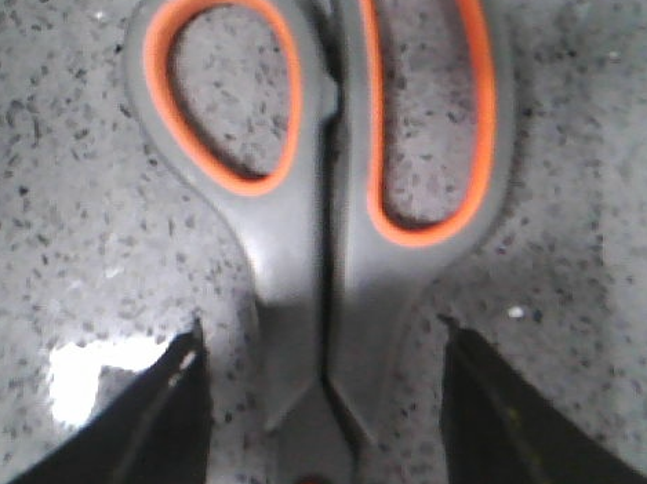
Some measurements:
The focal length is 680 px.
<question>Say the depth of point (x=39, y=339). Roughly is fine. Answer in a sentence.</question>
<answer>It's 6 inches away.</answer>
<question>Please report the distance between the lens and point (x=363, y=228). Roughly is fine. Answer in a sentence.</question>
<answer>I'd estimate 5 inches.</answer>
<question>More than 14 inches between the camera and point (x=60, y=298)? Write 1 for yes and 0 for no.</question>
<answer>0</answer>
<question>From the camera, how far is point (x=545, y=146)? Roughly is fine. Tell me briefly.</question>
<answer>Maybe 6 inches.</answer>
<question>From where this photo was taken, how far away is point (x=621, y=43)? Roughly is fine. Tell me briefly.</question>
<answer>6 inches or so.</answer>
<question>the depth at point (x=362, y=8)? Roughly is fine. Answer in a sentence.</question>
<answer>It's 5 inches away.</answer>
